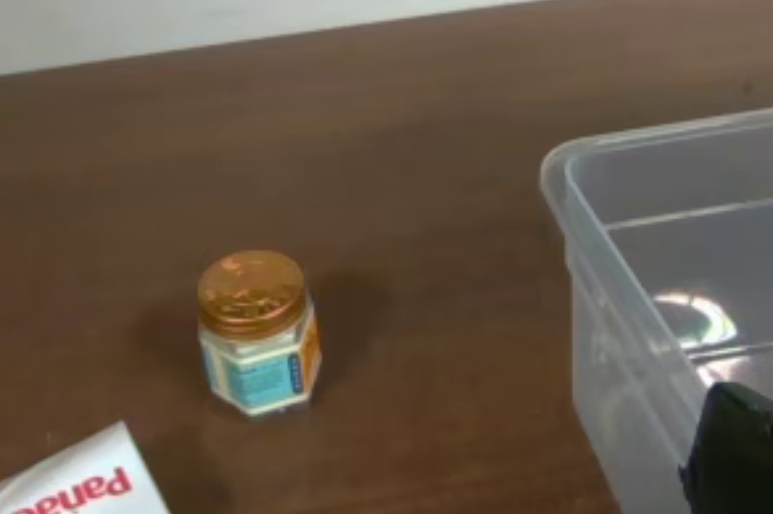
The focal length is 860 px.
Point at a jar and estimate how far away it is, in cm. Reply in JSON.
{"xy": [262, 354], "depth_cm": 30.7}
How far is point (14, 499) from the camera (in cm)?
26.8
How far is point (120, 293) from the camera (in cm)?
40.1
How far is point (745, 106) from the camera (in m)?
0.468
